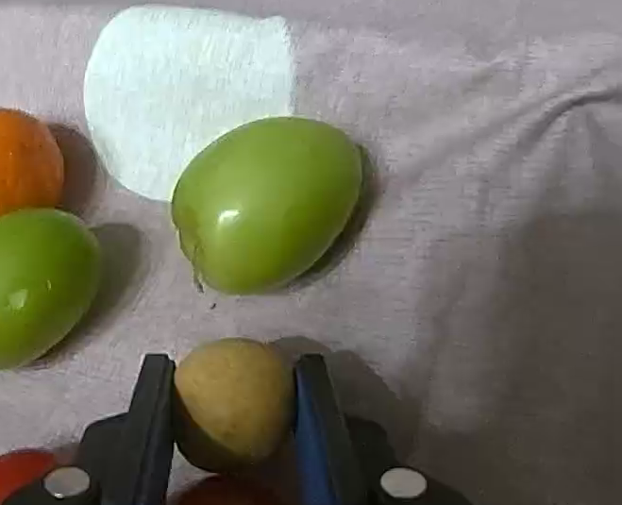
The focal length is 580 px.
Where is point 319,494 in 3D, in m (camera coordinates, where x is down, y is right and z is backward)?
(0.038, 0.002, -0.085)

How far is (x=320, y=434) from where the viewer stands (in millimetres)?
92

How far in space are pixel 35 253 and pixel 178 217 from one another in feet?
0.117

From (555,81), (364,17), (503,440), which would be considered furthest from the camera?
(364,17)

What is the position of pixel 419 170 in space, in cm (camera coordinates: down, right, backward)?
(-2.1, 2.8, -14.5)

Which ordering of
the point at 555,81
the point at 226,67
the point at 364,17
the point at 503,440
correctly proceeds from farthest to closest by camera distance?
the point at 364,17, the point at 226,67, the point at 555,81, the point at 503,440

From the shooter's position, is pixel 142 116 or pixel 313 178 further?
pixel 142 116

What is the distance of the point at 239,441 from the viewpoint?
0.106 m

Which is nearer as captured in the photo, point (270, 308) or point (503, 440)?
point (503, 440)

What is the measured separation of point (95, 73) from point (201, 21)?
39 millimetres

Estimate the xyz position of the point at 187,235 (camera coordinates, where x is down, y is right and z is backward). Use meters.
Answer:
(-0.004, -0.029, -0.134)

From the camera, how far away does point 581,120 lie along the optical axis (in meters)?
0.132

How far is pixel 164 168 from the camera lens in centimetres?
16.5

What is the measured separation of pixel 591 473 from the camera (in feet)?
0.368

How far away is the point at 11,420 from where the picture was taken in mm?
135

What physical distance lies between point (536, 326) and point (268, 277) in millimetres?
62

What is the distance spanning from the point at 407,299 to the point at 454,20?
4.54 inches

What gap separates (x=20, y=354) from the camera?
12.8 centimetres

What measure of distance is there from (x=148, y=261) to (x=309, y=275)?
0.148 feet

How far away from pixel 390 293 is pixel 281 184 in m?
0.037

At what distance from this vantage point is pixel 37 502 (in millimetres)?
70

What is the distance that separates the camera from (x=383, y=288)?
13.8cm

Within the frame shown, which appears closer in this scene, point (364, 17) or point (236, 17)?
point (236, 17)
